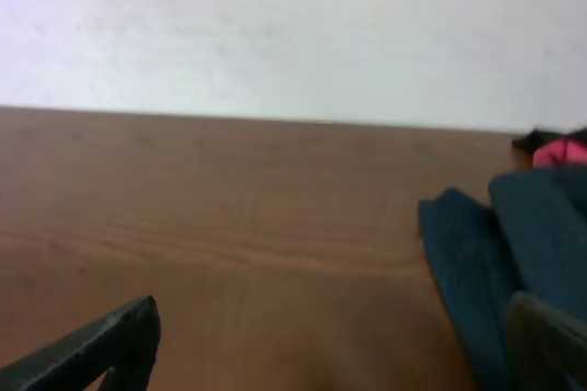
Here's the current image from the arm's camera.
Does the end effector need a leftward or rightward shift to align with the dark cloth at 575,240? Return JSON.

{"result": "right"}

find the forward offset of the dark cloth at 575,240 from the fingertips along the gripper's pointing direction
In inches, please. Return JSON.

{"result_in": 6.4}

